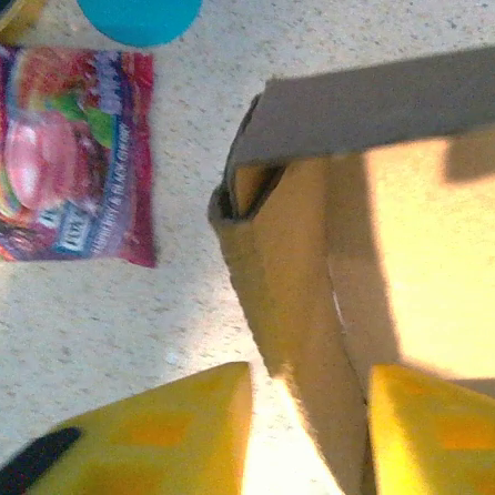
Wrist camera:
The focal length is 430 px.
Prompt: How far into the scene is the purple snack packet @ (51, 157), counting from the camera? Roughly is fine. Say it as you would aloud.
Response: Nine inches

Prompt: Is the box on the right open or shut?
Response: The box is open at the top, with its interior visible.

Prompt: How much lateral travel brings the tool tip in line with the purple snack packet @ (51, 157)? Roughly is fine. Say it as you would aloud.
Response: Five inches to the left

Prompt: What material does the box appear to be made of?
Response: Brown cardboard

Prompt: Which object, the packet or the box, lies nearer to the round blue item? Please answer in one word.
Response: Packet

